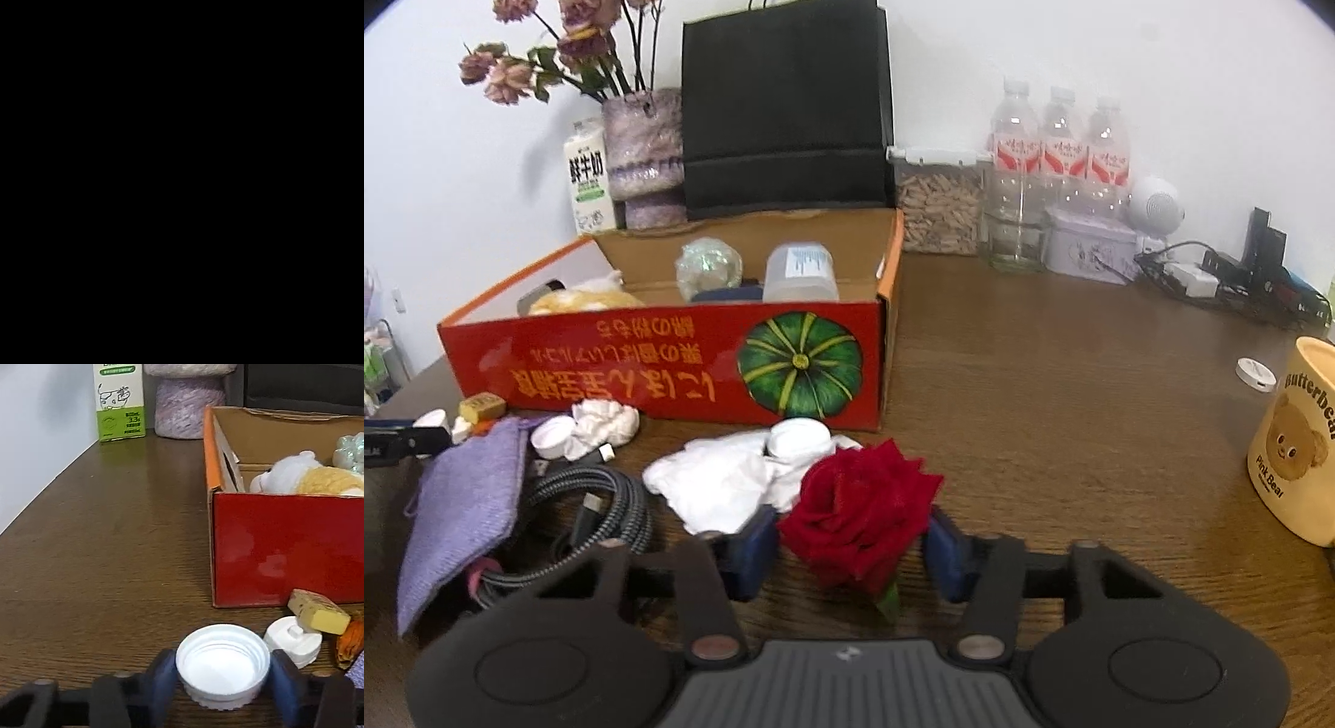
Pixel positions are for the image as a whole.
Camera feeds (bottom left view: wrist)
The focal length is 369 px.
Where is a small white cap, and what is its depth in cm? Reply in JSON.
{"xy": [294, 641], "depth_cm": 17.7}
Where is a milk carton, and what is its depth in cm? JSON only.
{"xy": [117, 368], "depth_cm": 46.2}
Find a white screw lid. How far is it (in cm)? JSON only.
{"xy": [223, 663], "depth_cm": 13.5}
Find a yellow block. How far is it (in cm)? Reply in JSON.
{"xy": [318, 615], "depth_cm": 17.4}
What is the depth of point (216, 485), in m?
0.173
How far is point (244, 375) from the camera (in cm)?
47.9
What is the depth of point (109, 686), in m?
0.094
